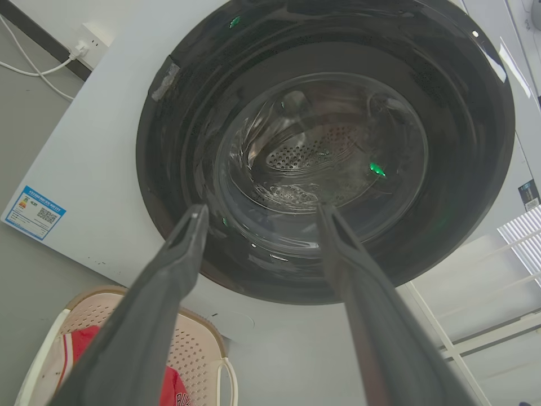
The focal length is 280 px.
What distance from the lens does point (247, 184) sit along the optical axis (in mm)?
465

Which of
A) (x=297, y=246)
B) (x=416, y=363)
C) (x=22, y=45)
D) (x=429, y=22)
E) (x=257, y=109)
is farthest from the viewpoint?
(x=22, y=45)

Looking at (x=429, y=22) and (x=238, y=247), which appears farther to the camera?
(x=238, y=247)

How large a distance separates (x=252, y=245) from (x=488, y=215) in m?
0.419

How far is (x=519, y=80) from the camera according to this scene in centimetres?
35.3

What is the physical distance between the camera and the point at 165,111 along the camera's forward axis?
1.045 ft

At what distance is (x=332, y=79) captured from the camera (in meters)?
0.333

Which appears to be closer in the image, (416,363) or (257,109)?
(416,363)

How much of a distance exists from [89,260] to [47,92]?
565mm

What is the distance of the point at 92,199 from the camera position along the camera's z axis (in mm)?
438

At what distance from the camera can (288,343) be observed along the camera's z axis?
35.94 inches

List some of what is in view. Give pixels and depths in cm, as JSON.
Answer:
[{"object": "basket", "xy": [195, 344], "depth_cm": 55.2}]

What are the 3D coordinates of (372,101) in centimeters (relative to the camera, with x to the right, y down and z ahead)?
(13.4, -13.4, 36.1)

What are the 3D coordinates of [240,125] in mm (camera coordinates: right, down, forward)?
(-41, -107, 377)

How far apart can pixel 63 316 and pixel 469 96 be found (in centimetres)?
57.9

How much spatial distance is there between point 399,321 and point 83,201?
1.656ft

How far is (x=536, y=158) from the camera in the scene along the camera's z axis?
0.427 meters

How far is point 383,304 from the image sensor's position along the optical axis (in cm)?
6.7
